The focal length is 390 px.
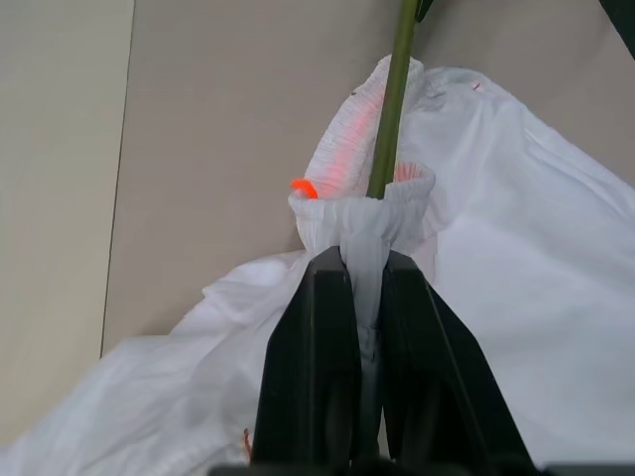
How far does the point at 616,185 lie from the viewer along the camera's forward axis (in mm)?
212

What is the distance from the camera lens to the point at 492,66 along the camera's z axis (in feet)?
0.867

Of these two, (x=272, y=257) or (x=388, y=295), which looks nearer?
(x=388, y=295)

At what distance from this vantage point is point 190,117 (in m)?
0.306

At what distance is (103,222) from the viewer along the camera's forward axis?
0.944 ft

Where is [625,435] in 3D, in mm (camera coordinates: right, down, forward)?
(142, 89, 175)

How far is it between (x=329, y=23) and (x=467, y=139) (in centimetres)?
16.5

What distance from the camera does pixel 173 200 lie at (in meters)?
0.279

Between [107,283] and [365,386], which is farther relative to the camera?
[107,283]

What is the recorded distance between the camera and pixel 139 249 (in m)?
0.271

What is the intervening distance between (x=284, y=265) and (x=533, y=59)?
0.218 m

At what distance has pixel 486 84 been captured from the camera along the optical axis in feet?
0.774

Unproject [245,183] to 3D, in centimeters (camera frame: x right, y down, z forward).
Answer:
(-4.8, -4.0, 26.9)

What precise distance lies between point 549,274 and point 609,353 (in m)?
0.046

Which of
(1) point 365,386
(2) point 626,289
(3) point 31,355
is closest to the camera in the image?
(1) point 365,386

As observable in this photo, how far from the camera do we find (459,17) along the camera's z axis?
0.940 feet

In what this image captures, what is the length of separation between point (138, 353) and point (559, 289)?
0.751 ft

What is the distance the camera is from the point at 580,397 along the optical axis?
0.183 metres

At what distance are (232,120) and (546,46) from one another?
227 millimetres

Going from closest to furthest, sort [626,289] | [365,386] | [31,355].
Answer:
[365,386], [626,289], [31,355]

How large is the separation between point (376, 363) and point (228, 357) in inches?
5.56

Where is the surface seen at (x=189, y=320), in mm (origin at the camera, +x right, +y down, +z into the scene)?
(-72, 45, 223)
